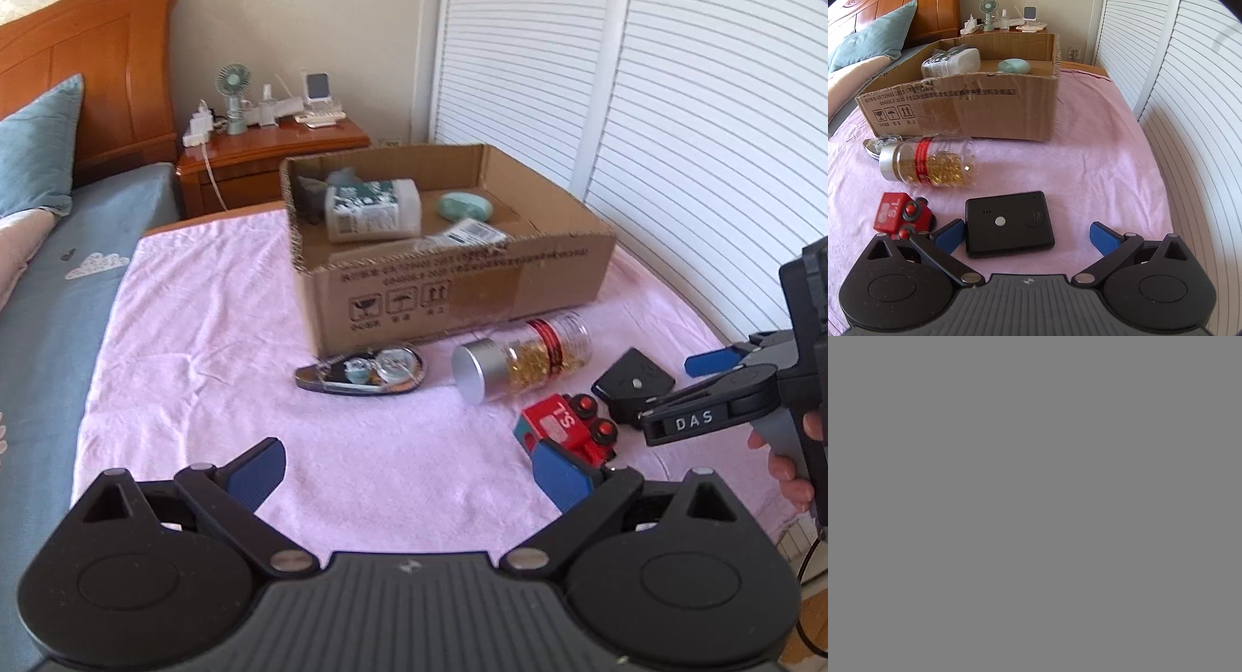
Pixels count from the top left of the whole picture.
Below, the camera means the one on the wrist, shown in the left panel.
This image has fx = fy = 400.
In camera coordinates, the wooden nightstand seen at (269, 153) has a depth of 829 mm.
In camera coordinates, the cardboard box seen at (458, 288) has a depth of 272 mm.
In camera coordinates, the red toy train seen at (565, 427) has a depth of 215 mm.
